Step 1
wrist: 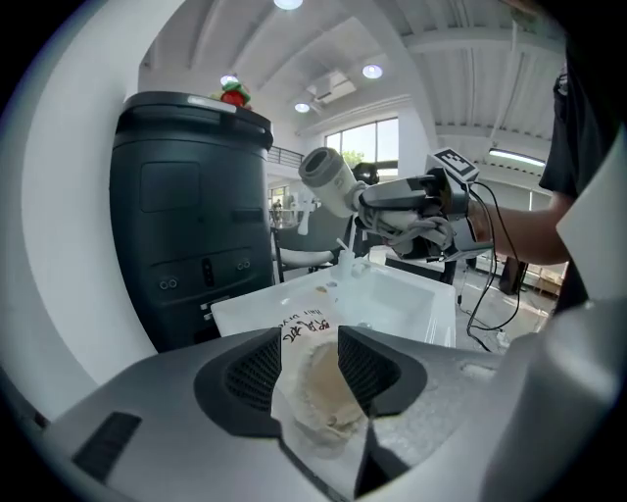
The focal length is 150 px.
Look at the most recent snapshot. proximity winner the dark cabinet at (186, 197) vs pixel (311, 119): the dark cabinet at (186, 197)
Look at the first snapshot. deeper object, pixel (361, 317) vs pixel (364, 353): pixel (361, 317)
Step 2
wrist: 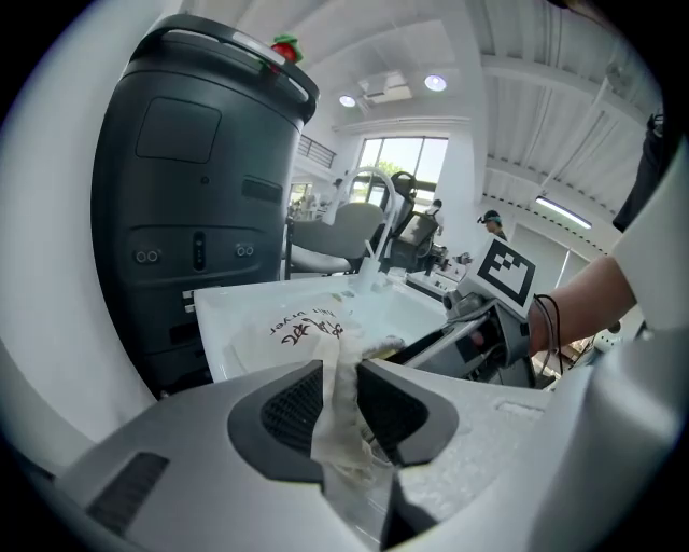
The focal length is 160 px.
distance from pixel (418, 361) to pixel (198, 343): 20.7 in
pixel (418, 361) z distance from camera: 4.6 in
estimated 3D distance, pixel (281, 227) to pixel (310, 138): 280.2 in
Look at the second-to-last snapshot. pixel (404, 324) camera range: 19.5 in
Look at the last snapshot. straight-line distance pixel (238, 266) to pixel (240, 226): 4.2 in
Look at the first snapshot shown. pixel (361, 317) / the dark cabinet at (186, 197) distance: 28.4 in
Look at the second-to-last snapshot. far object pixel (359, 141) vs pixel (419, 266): pixel (359, 141)
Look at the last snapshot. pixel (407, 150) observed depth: 183.3 in
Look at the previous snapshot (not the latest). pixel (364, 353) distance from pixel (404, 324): 23.3 in
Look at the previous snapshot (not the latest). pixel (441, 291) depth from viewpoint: 17.7 in
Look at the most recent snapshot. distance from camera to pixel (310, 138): 204.0 in
